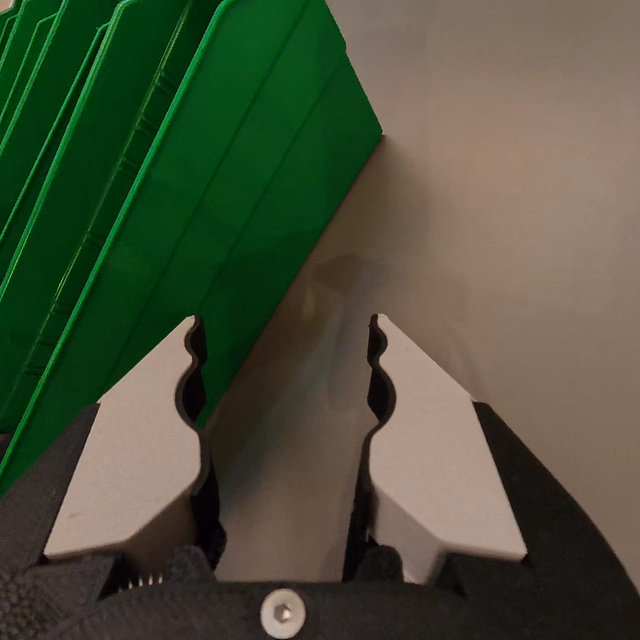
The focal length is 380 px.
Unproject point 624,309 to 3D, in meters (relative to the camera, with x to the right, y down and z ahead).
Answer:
(0.098, -0.002, 0.133)

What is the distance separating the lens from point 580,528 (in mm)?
65

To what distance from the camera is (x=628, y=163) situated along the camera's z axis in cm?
14.5

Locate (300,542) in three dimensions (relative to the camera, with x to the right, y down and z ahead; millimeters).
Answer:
(-10, 108, 171)

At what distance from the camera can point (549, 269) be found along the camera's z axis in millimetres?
149

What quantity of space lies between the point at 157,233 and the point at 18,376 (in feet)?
0.534

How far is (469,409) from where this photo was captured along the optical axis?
3.57 inches

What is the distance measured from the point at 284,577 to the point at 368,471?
139mm

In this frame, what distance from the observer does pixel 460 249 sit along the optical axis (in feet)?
0.554

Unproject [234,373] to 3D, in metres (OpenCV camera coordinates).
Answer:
(-0.052, 0.034, 0.220)

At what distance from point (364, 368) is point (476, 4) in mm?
178

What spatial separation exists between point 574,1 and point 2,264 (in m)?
0.354

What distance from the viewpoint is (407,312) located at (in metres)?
0.174

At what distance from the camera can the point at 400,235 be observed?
7.35 inches

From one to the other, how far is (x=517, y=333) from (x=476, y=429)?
76mm

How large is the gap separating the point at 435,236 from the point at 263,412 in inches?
4.88

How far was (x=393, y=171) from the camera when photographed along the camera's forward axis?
199 millimetres

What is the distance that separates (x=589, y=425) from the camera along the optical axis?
0.129 metres
